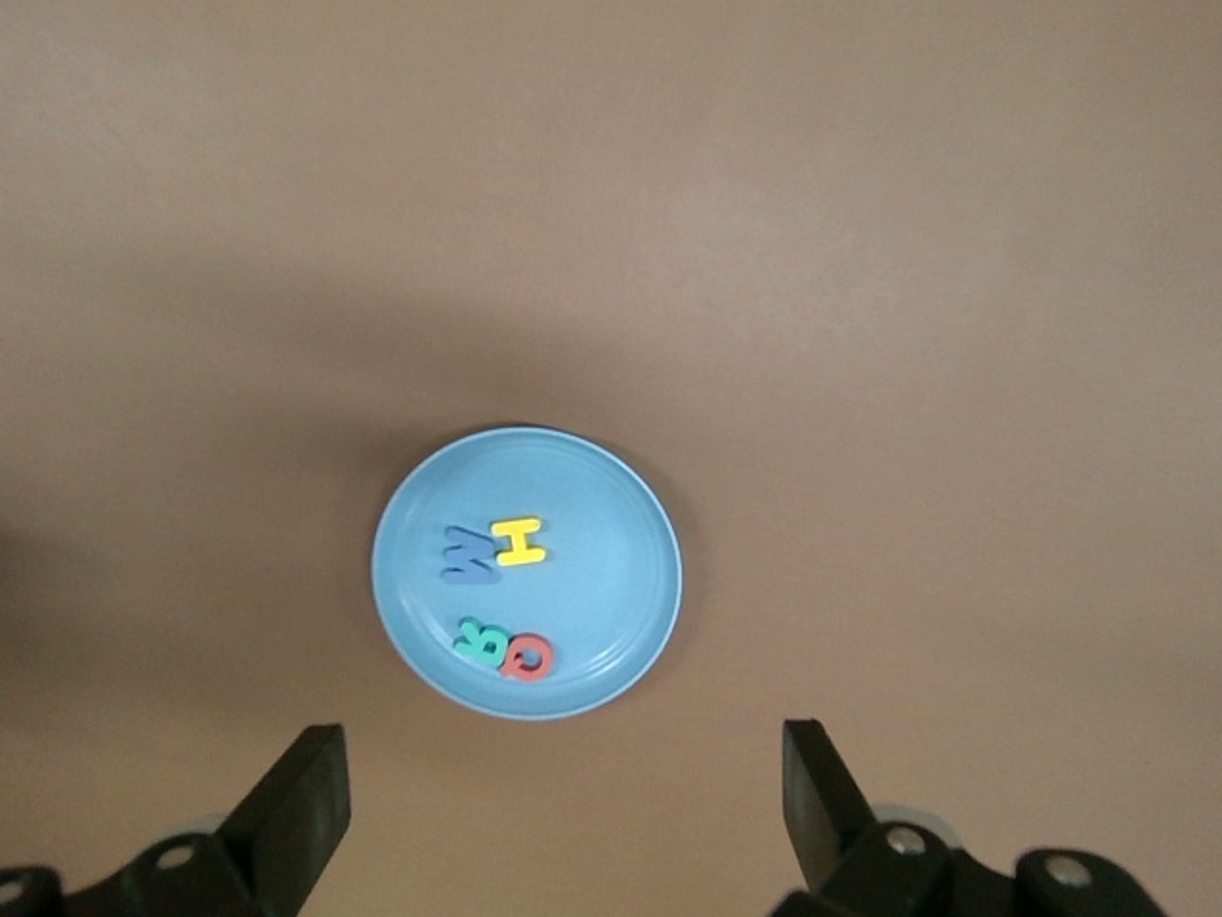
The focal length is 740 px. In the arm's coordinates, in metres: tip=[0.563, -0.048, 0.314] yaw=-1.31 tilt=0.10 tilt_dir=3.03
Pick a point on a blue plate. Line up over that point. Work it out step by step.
Blue plate: pixel (527, 568)
Spot straight below the gripper: (610, 457)
Gap right in the image ≈ -0.056 m
Gap up in the image ≈ -0.079 m
Image right, in the arm's axes = (cos(yaw), sin(yaw)) = (cos(-1.31), sin(-1.31)) = (0.258, -0.966)
Image up, in the arm's axes = (-sin(yaw), cos(yaw)) = (0.966, 0.258)
Move = gap right × image right + gap up × image up = -0.056 × (0.258, -0.966) + (-0.079) × (0.966, 0.258) = (-0.091, 0.034) m
New position = tip + move = (0.563, -0.048) + (-0.091, 0.034) = (0.472, -0.014) m
Length of the move = √((-0.091)² + 0.034²) = 0.097 m
Already lined up (within 0.02 m)? 0.097 ≥ 0.02, so no
